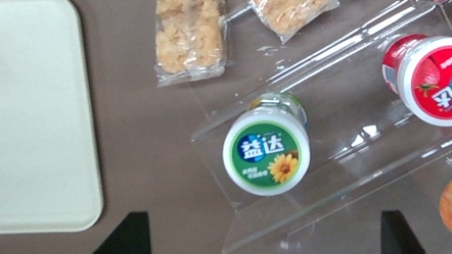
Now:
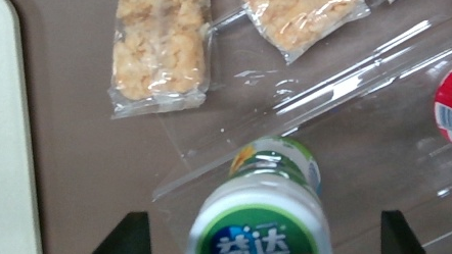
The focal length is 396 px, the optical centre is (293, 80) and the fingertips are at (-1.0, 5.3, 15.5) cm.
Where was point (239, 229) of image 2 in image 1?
[254, 136]
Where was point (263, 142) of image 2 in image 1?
[267, 95]
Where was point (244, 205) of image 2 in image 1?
[256, 122]
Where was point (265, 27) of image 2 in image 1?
[265, 17]
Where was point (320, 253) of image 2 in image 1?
[302, 149]
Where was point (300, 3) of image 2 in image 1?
out of view
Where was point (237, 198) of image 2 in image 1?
[252, 118]
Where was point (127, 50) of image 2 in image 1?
[166, 37]
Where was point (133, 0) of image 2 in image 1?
[168, 0]
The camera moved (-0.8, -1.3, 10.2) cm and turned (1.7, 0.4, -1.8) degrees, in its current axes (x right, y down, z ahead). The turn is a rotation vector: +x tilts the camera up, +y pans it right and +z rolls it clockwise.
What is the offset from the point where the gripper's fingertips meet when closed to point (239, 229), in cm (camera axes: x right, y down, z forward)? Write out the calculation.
In image 1: (254, 136)
Lens distortion: small
Corrected for the turn = (254, 136) rotated by (-1.7, -0.4, 1.8) degrees = (249, 147)
Disparity in y = 147 - 229 = -82 px
Pixels from centre = 147 - 80 = 67 px
Depth = (focal length * move down - pixels from centre * move ahead) / disparity = (396 * (-1.3) - 67 * 10.2) / (-82) = (-514.8 - 683.4) / (-82) = -1198.2 / (-82) = 14.6 cm
Right of the camera = (x - centre x) * depth / focal length = (239 - 293) * 14.6 / 396 = -2.0 cm
Down from the camera = (y - centre y) * depth / focal length = (229 - 80) * 14.6 / 396 = 5.5 cm
Offset = (right, down, depth) - fingertips = (-2.0, 5.5, 14.6) - (-1.0, 5.3, 15.5) = (-1.0, 0.2, -0.9) cm
Would the fingertips close on that exact spot? yes
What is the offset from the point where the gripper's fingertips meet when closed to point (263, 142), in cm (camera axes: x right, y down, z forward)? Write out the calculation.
In image 1: (267, 95)
Lens distortion: small
Corrected for the turn = (267, 95) rotated by (-1.7, -0.4, 1.8) degrees = (264, 106)
Disparity in y = 106 - 142 = -36 px
Pixels from centre = 106 - 80 = 26 px
Depth = (focal length * move down - pixels from centre * move ahead) / disparity = (396 * (-1.3) - 26 * 10.2) / (-36) = (-514.8 - 265.2) / (-36) = -780 / (-36) = 21.7 cm
Right of the camera = (x - centre x) * depth / focal length = (263 - 293) * 21.7 / 396 = -1.6 cm
Down from the camera = (y - centre y) * depth / focal length = (142 - 80) * 21.7 / 396 = 3.4 cm
Offset = (right, down, depth) - fingertips = (-1.6, 3.4, 21.7) - (-1.0, 5.3, 15.5) = (-0.6, -1.9, 6.2) cm
Would the fingertips close on that exact spot? no
